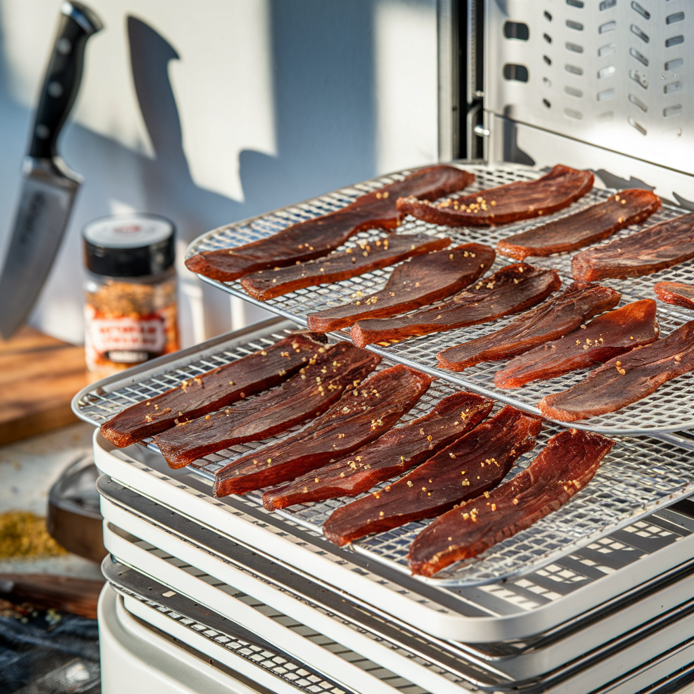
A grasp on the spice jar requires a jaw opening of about 0.07 m.
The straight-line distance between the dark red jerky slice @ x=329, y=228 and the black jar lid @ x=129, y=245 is 0.28 m.
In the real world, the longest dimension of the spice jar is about 0.11 m.
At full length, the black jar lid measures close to 0.06 m.
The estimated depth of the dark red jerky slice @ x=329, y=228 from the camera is 0.93 m.
